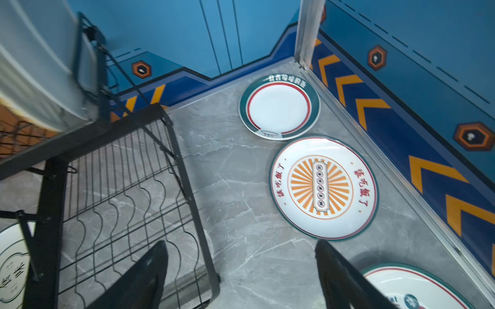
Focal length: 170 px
Hey, is the white plate located at (344, 188) within 50 cm of your fingertips right now? (Y/N)
Y
